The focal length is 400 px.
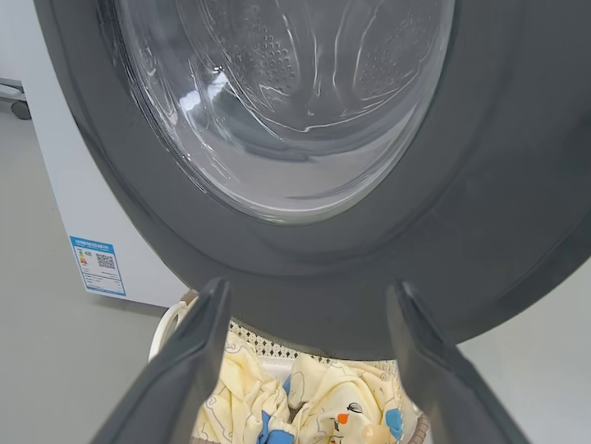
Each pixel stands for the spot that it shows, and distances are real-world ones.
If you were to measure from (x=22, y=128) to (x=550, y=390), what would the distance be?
4.401ft

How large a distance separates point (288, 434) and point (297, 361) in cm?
12.1

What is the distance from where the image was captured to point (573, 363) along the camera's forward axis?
642 mm

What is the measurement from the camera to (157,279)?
584mm

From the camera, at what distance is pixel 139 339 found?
598 millimetres

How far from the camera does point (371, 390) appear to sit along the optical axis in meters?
0.474

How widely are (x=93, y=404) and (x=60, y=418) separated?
0.127 ft

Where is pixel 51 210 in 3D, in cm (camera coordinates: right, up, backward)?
(-49.6, 2.3, -82.5)

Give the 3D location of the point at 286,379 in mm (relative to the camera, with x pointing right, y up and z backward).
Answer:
(-12, -218, -549)

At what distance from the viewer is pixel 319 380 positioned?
0.484 metres

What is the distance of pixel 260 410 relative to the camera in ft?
1.510

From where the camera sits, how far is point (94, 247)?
0.567 metres

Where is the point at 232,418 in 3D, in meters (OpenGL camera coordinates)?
(-0.072, -0.226, -0.456)

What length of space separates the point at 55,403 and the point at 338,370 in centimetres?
36.6

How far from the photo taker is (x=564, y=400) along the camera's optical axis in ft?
1.913

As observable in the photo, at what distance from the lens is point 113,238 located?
550mm

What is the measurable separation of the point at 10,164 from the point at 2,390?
632 mm
